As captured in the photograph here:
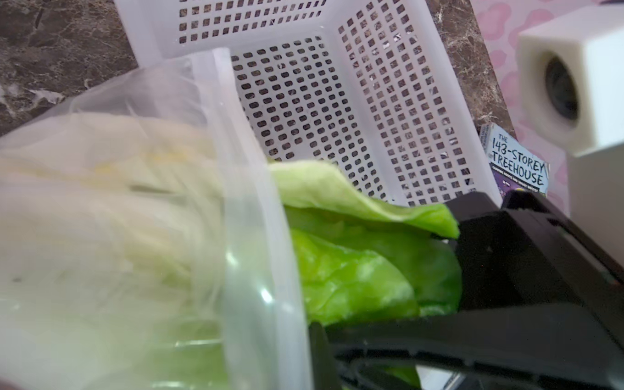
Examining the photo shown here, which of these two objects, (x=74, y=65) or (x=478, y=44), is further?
(x=478, y=44)

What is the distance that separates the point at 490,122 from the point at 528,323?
0.51 metres

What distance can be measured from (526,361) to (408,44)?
0.961 ft

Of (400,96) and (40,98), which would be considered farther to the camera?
(400,96)

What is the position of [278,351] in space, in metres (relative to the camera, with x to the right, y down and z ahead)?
(-0.009, 0.038, 0.085)

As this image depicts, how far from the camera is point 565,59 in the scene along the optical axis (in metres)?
0.07

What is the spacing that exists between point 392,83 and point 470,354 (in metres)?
0.29

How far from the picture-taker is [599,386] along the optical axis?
2.96 inches

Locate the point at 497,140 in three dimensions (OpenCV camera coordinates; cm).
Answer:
(28.4, -8.1, 47.8)

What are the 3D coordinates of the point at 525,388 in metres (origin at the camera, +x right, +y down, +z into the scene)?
(0.054, 0.045, 0.085)

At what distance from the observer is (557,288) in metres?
0.10

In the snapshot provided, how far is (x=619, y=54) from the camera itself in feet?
0.21

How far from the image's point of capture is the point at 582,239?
119mm

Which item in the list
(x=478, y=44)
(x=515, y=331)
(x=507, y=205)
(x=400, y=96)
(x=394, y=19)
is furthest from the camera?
(x=478, y=44)

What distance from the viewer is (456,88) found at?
296mm

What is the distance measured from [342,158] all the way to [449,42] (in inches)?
11.62

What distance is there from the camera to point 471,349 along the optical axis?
0.09 meters

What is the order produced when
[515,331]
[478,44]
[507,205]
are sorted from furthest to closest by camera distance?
[478,44]
[507,205]
[515,331]

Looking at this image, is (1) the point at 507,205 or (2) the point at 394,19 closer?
(1) the point at 507,205

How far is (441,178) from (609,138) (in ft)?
0.91

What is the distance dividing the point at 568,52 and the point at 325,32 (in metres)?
0.32

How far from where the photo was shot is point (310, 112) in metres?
0.33

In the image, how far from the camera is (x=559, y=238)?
0.12 m
